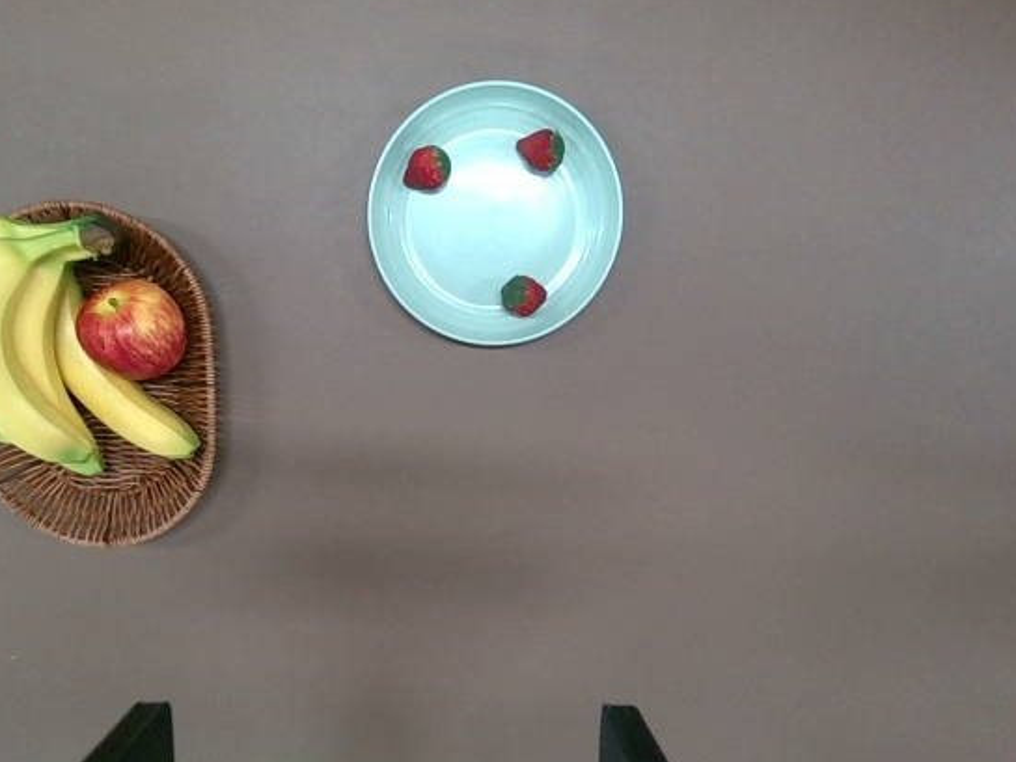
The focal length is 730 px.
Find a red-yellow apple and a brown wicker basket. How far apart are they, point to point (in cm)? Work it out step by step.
Red-yellow apple: at (129, 330), depth ~ 53.0 cm
Brown wicker basket: at (112, 505), depth ~ 62.1 cm
Offset in the image plane ~ 14.6 cm
Depth offset = 62.1 - 53.0 = 9.1 cm
Distance = sqrt(offset in the image plane**2 + depth offset**2) = sqrt(14.6**2 + 9.1**2) = 17.2 cm
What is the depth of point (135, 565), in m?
0.647
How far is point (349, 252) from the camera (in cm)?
58.7
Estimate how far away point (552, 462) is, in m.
0.626
